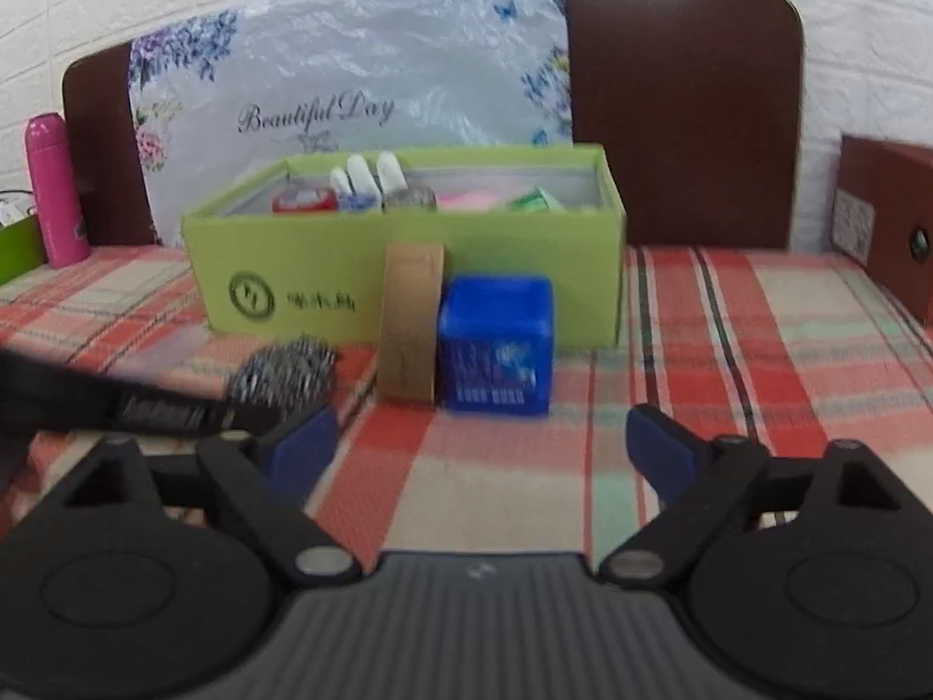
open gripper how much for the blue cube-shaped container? 5.4 cm
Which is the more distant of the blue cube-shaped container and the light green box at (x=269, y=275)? the light green box
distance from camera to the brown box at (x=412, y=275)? 27.1 cm
